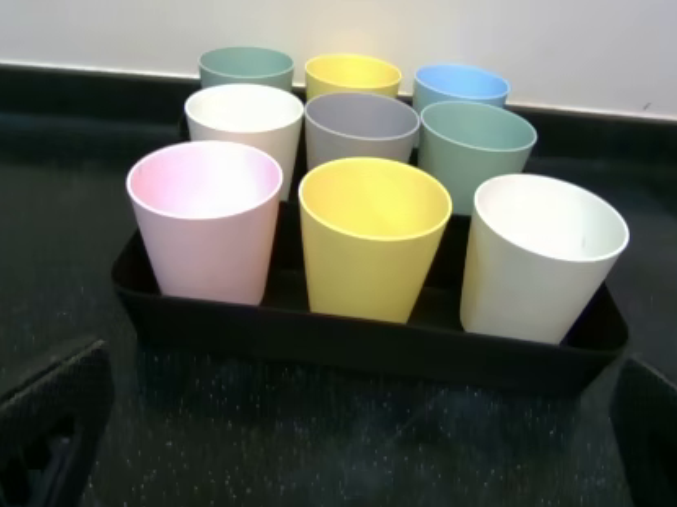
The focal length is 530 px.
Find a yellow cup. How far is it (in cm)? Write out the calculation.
Location: (376, 204)
Opposite edges: (360, 317), (380, 159)
Size in pixels = √((380 - 360)² + (317 - 159)²) = 159 px
True size ≈ 8.7 cm
Depth = focal length × true size / size in pixels = 530 × 8.7 / 159 = 29.0 cm
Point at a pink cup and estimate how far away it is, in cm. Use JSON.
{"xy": [203, 185], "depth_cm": 29.5}
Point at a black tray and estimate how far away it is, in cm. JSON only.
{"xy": [423, 348], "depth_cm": 25.4}
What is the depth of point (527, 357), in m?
0.248
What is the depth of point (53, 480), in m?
0.082
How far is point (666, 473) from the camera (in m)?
0.074
